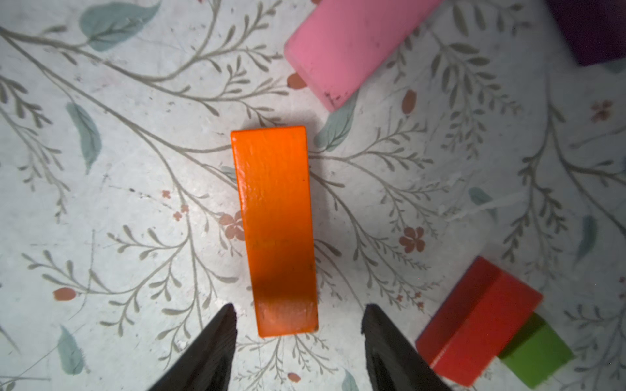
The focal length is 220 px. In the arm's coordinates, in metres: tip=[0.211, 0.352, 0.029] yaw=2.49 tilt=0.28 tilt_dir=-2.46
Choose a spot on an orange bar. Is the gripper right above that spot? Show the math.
Orange bar: at (277, 230)
Going straight down, the gripper lands at: (304, 308)
Offset right in the image ~ -0.012 m
Offset up in the image ~ 0.035 m
Image right, in the arm's axes = (cos(yaw), sin(yaw)) = (cos(2.49), sin(2.49)) = (-0.795, 0.606)
Image up, in the arm's axes = (-sin(yaw), cos(yaw)) = (-0.606, -0.795)
Move = offset right * image right + offset up * image up = -0.012 * (-0.795, 0.606) + 0.035 * (-0.606, -0.795) = (-0.012, -0.035) m
Goal = tip + move = (0.211, 0.352) + (-0.012, -0.035) = (0.199, 0.317) m
Distance to move = sqrt((-0.012)**2 + (-0.035)**2) = 0.037 m
Lined up (within 0.02 m)? 0.037 >= 0.02, so no
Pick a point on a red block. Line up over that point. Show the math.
Red block: at (481, 322)
Going straight down, the gripper lands at: (304, 308)
Offset right in the image ~ 0.087 m
Offset up in the image ~ -0.012 m
Image right, in the arm's axes = (cos(yaw), sin(yaw)) = (cos(2.49), sin(2.49)) = (-0.795, 0.606)
Image up, in the arm's axes = (-sin(yaw), cos(yaw)) = (-0.606, -0.795)
Move = offset right * image right + offset up * image up = 0.087 * (-0.795, 0.606) + (-0.012) * (-0.606, -0.795) = (-0.062, 0.062) m
Goal = tip + move = (0.211, 0.352) + (-0.062, 0.062) = (0.149, 0.414) m
Distance to move = sqrt((-0.062)**2 + 0.062**2) = 0.088 m
Lined up to begin with (within 0.02 m)? 0.088 >= 0.02, so no
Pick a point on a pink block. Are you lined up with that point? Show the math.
Pink block: at (356, 44)
Going straight down, the gripper lands at: (304, 308)
Offset right in the image ~ 0.018 m
Offset up in the image ~ 0.100 m
Image right, in the arm's axes = (cos(yaw), sin(yaw)) = (cos(2.49), sin(2.49)) = (-0.795, 0.606)
Image up, in the arm's axes = (-sin(yaw), cos(yaw)) = (-0.606, -0.795)
Move = offset right * image right + offset up * image up = 0.018 * (-0.795, 0.606) + 0.100 * (-0.606, -0.795) = (-0.075, -0.069) m
Goal = tip + move = (0.211, 0.352) + (-0.075, -0.069) = (0.136, 0.283) m
Distance to move = sqrt((-0.075)**2 + (-0.069)**2) = 0.102 m
Lined up (within 0.02 m)? 0.102 >= 0.02, so no
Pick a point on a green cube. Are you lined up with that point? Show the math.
Green cube: at (538, 352)
Going straight down, the gripper lands at: (304, 308)
Offset right in the image ~ 0.121 m
Offset up in the image ~ -0.030 m
Image right, in the arm's axes = (cos(yaw), sin(yaw)) = (cos(2.49), sin(2.49)) = (-0.795, 0.606)
Image up, in the arm's axes = (-sin(yaw), cos(yaw)) = (-0.606, -0.795)
Move = offset right * image right + offset up * image up = 0.121 * (-0.795, 0.606) + (-0.030) * (-0.606, -0.795) = (-0.078, 0.097) m
Goal = tip + move = (0.211, 0.352) + (-0.078, 0.097) = (0.133, 0.449) m
Distance to move = sqrt((-0.078)**2 + 0.097**2) = 0.124 m
Lined up (within 0.02 m)? 0.124 >= 0.02, so no
